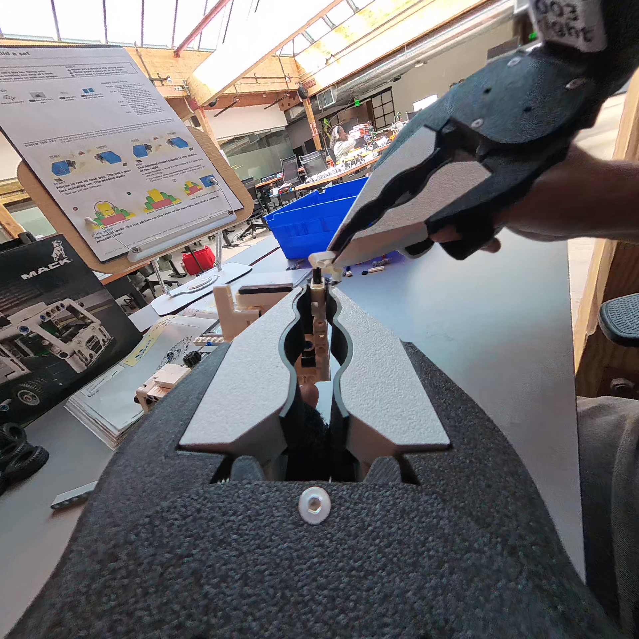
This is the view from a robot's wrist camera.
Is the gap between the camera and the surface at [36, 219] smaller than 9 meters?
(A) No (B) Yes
B
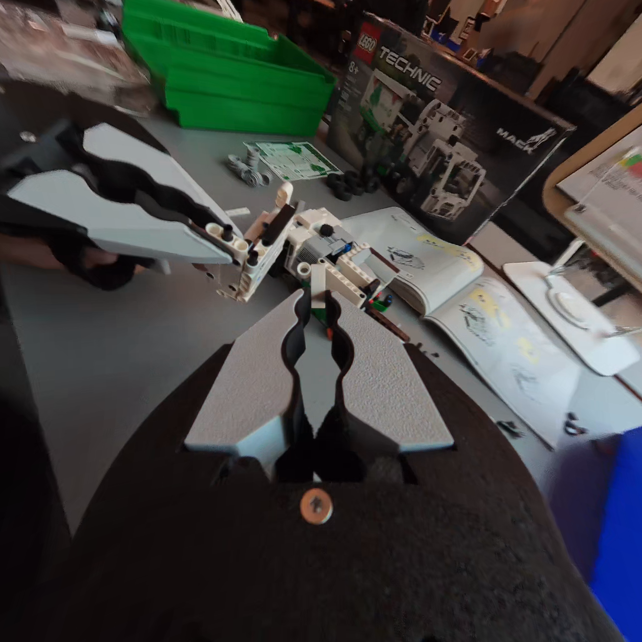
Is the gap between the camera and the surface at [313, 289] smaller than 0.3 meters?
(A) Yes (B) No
A
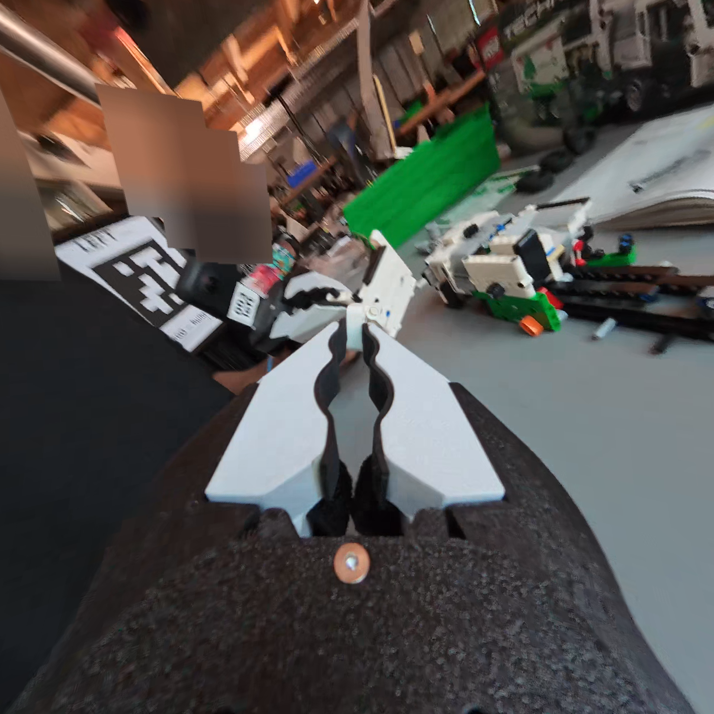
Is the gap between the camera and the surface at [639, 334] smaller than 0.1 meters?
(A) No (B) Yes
A
